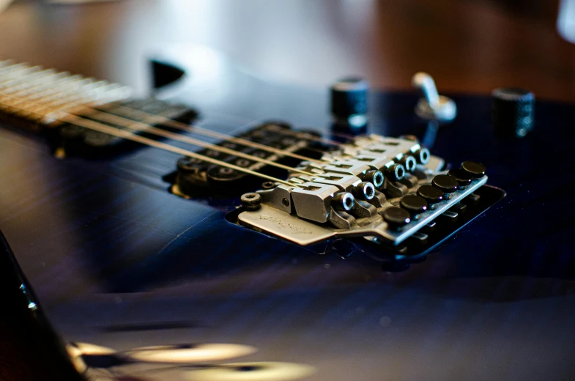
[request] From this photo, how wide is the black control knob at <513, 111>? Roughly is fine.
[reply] 19 millimetres
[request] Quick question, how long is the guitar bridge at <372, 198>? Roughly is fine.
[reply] 81 millimetres
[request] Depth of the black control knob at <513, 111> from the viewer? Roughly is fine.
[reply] 328 millimetres
